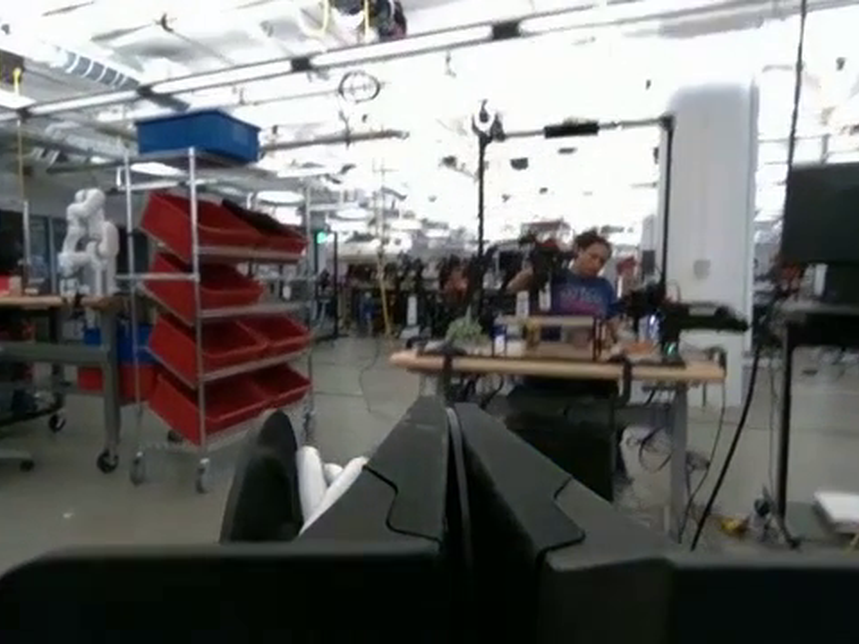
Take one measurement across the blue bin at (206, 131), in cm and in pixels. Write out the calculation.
Physical size ~ 63.1 cm
Opposite edges: (136, 127), (259, 140)
Apparent size = sqrt((259 - 136)**2 + (140 - 127)**2) = 124 px
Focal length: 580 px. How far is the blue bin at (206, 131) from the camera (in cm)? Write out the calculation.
Depth = focal length * physical size / apparent size = 580 * 63.1 / 124 = 295.1 cm
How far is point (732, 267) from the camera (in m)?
4.06
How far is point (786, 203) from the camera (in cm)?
211.3
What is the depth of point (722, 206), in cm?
407.1
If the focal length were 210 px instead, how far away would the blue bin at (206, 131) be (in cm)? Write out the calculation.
Depth = focal length * physical size / apparent size = 210 * 63.1 / 124 = 106.9 cm
